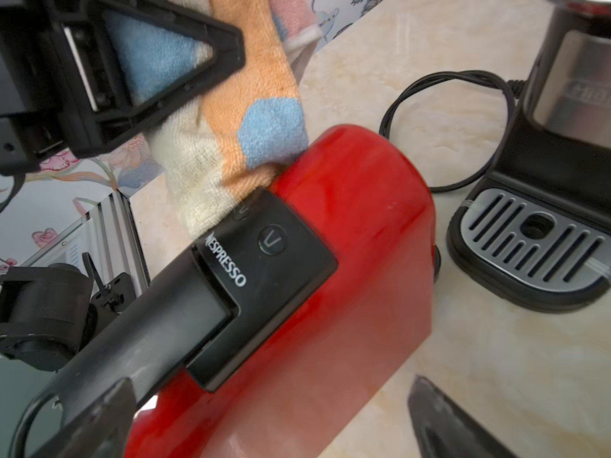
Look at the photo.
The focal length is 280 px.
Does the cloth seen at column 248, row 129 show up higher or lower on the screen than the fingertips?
Higher.
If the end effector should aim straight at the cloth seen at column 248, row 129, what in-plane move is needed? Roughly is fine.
Left 1 cm, up 7 cm.
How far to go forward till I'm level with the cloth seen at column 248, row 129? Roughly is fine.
7 cm.
